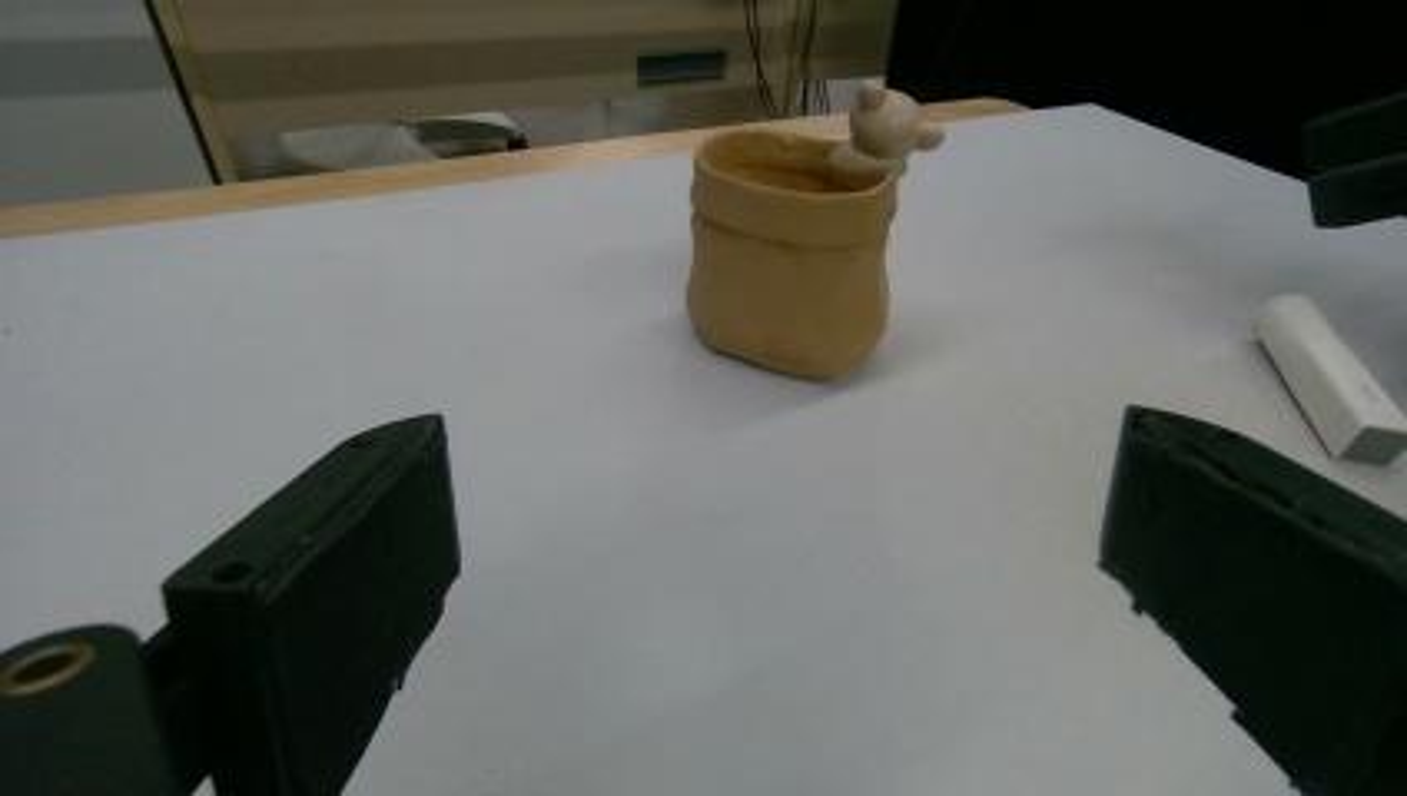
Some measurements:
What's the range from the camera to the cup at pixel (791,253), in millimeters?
256 millimeters

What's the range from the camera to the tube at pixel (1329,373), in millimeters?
288 millimeters

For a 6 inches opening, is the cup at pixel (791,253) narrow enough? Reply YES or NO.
YES

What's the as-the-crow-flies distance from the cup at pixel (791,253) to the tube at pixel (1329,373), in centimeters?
22.7 centimeters

